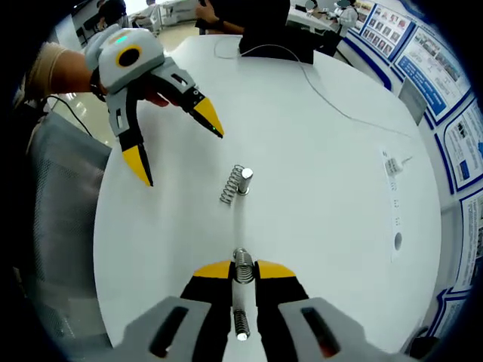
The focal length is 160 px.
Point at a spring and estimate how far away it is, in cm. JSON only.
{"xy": [230, 188], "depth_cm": 21.0}
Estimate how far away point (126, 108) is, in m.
0.126
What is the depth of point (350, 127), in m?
0.280
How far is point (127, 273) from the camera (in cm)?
15.7
